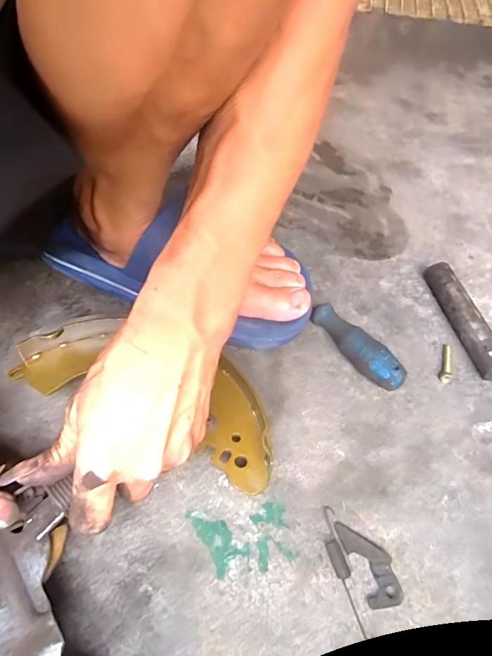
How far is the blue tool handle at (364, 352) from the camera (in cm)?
36.2
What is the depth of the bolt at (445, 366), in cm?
37.1
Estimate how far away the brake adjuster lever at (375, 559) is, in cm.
27.1
